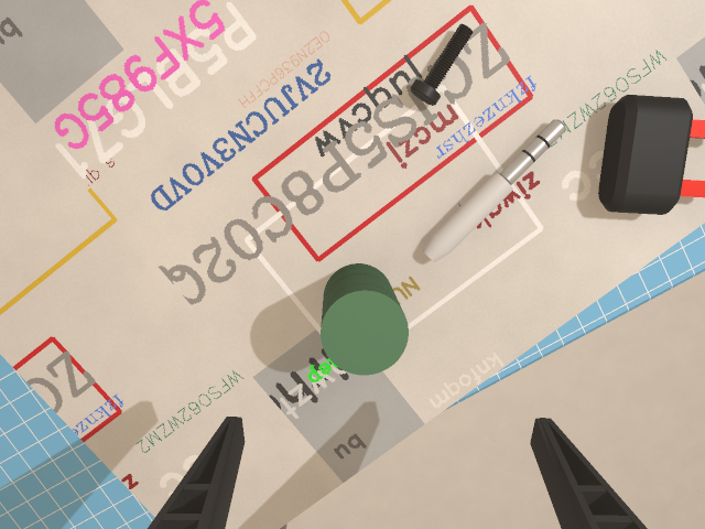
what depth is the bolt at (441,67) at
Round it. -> Roughly 8 in from the viewpoint.
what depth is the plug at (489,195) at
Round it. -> Roughly 8 in from the viewpoint.
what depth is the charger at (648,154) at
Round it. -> Roughly 8 in from the viewpoint.
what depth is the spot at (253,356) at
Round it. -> Roughly 9 in from the viewpoint.
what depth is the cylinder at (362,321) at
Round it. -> Roughly 7 in from the viewpoint.
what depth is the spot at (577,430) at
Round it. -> Roughly 49 in from the viewpoint.
